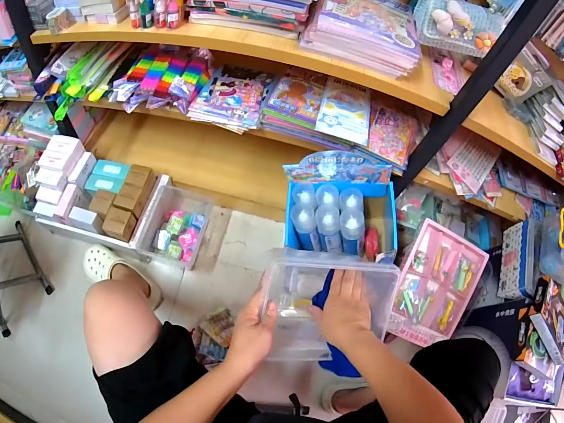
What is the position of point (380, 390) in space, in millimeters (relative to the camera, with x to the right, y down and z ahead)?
(122, 220, 341)

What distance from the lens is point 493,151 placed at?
749 millimetres

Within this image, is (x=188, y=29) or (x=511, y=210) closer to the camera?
(x=188, y=29)

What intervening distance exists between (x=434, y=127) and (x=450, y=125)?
0.125ft

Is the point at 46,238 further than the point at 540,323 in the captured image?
Yes

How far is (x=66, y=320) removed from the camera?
0.76 meters

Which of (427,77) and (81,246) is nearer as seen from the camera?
(427,77)

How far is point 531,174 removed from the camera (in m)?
0.74

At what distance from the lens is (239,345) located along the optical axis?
370mm

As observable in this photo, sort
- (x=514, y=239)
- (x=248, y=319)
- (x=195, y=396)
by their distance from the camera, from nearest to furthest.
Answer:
(x=195, y=396) < (x=248, y=319) < (x=514, y=239)

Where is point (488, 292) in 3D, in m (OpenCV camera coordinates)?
(0.592, 0.216, 0.763)

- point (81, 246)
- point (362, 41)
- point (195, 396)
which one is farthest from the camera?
point (81, 246)

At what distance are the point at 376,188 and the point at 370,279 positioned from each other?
24.0 centimetres

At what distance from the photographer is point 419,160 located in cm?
62.5

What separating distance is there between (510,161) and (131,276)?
1.10m

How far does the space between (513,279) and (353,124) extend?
0.55 metres

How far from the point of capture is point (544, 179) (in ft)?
2.40

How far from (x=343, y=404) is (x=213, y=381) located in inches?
21.62

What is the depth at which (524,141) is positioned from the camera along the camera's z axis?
531 millimetres

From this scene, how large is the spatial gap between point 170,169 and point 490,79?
2.767 feet

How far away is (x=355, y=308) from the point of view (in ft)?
1.55

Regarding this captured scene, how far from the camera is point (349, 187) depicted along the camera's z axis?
697 mm

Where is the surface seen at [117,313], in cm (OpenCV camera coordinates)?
(-21.5, 12.6, 36.4)
